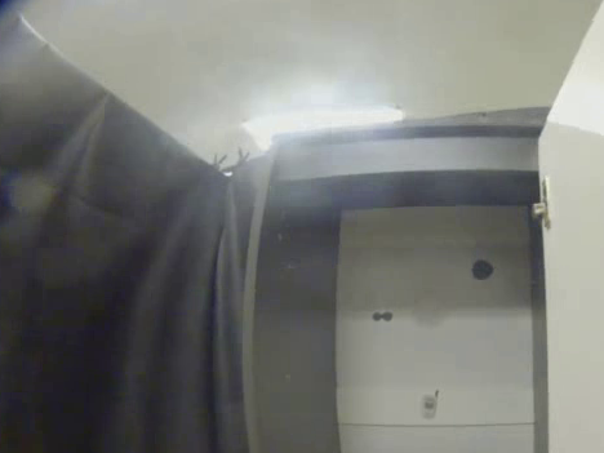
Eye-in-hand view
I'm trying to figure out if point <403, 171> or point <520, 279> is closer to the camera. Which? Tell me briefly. The nearer to the camera, of point <403, 171> and point <520, 279>, is point <403, 171>.
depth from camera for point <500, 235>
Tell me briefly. From the viewpoint of this photo, point <500, 235> is 68.5 cm away.
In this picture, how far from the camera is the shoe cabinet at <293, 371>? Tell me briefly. The camera sees the shoe cabinet at <293, 371> at a depth of 53.4 cm.
